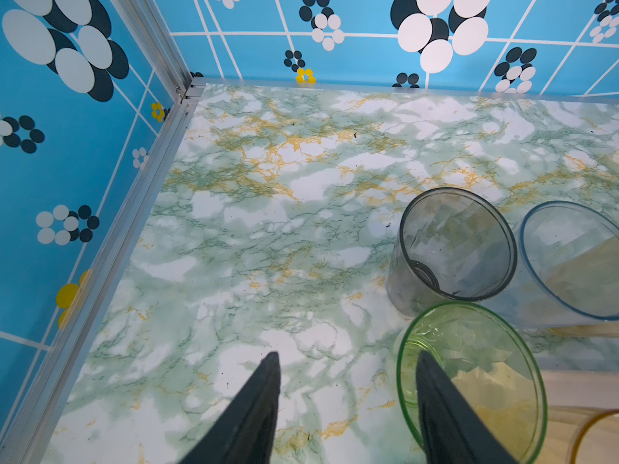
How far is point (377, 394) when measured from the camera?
270 mm

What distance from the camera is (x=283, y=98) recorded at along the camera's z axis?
1.519 ft

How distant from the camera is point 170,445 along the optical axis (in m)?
0.28

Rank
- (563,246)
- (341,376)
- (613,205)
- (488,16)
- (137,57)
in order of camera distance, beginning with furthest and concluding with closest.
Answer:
(137,57) → (488,16) → (613,205) → (341,376) → (563,246)

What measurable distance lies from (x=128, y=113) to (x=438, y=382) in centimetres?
53.3

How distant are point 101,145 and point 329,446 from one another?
1.519 feet

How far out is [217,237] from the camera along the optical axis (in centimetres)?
36.3

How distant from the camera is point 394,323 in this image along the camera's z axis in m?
0.29

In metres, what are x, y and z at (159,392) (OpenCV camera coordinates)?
(-0.151, 0.154, 0.299)

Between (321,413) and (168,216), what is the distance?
11.85 inches

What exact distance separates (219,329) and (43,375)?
205mm

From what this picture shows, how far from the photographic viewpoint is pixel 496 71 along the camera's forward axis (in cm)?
42.6

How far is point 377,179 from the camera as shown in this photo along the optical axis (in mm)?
374

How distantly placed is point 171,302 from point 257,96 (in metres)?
0.34

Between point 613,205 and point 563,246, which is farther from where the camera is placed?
point 613,205

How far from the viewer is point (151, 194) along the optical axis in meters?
0.40

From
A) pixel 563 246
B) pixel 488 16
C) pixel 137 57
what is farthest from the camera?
pixel 137 57

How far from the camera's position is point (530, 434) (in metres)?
0.14

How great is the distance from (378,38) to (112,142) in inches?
17.56

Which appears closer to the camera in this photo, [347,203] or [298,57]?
[347,203]

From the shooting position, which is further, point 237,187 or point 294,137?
point 294,137

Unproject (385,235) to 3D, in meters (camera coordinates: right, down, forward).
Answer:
(0.103, 0.004, 0.338)

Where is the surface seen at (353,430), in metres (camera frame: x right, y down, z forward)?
(0.046, 0.182, 0.262)
